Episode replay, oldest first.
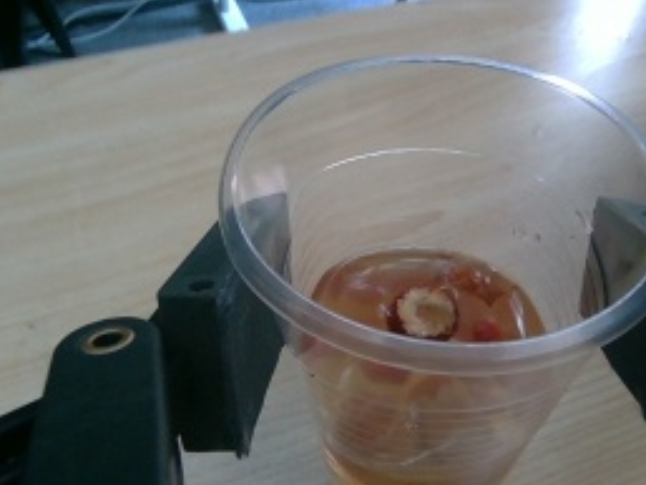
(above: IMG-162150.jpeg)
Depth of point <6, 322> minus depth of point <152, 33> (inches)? -56.8
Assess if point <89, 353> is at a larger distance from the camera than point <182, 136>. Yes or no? No
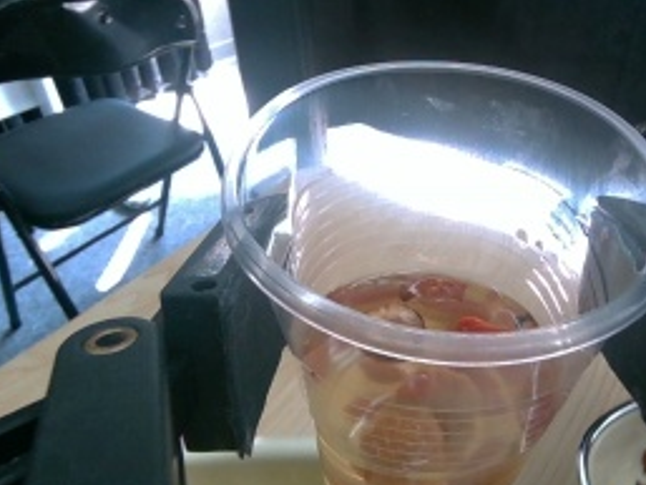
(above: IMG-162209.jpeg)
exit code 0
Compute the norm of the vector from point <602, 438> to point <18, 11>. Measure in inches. 34.9
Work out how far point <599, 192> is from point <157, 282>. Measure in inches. 18.9
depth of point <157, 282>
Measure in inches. 20.8
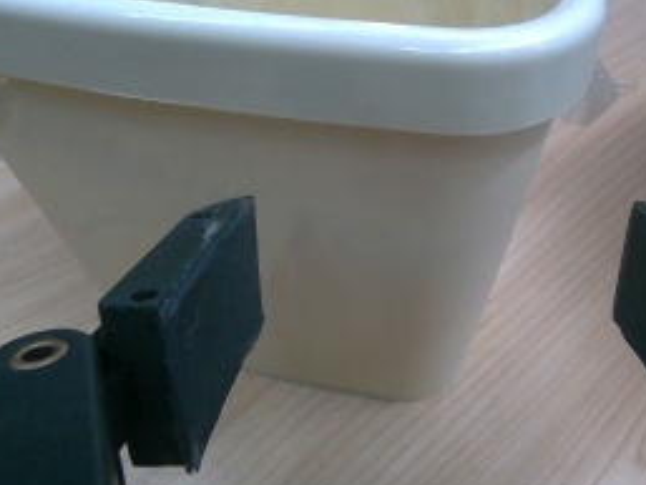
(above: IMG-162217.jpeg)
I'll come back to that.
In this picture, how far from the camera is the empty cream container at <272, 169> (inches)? 4.8
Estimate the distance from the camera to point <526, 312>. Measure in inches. 8.8
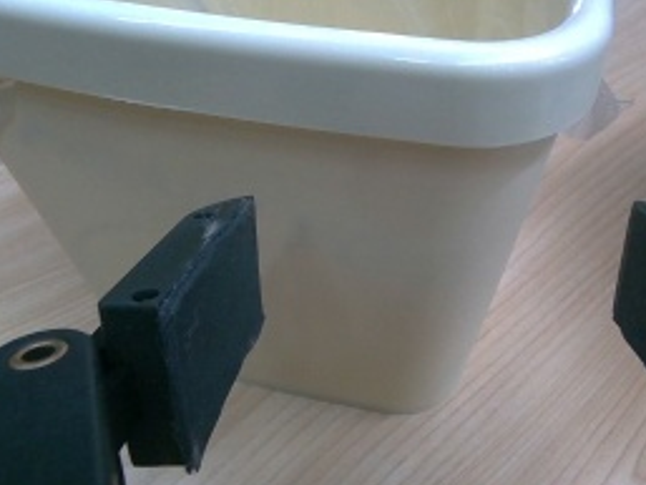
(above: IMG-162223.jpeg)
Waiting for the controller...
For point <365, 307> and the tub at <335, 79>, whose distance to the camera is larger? point <365, 307>
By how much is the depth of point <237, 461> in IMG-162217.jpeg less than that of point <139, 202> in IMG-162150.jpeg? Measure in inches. 1.8
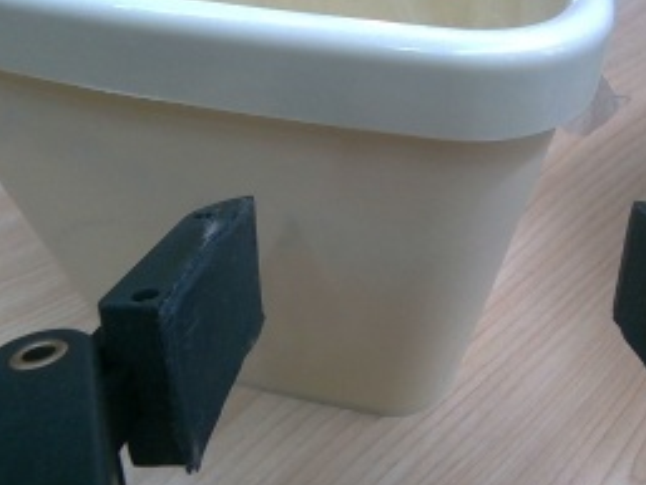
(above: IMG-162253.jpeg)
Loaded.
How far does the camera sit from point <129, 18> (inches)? 3.7
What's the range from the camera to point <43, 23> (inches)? 3.9
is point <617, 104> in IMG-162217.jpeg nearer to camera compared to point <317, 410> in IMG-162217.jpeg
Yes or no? No
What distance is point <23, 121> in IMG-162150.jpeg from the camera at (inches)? 11.4
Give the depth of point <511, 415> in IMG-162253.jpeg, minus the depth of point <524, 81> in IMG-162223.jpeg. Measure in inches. 4.1
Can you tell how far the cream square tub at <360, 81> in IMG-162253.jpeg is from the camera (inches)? 3.5
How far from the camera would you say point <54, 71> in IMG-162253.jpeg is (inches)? 4.2
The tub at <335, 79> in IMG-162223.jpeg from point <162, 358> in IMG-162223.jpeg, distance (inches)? 2.1
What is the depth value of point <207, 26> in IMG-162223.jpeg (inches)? 3.8
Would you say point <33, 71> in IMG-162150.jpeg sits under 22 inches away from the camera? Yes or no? Yes
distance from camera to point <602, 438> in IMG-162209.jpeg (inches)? 8.9
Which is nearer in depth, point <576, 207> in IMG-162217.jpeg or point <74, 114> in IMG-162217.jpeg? point <74, 114> in IMG-162217.jpeg
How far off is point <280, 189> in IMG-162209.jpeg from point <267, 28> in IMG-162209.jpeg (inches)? 56.2
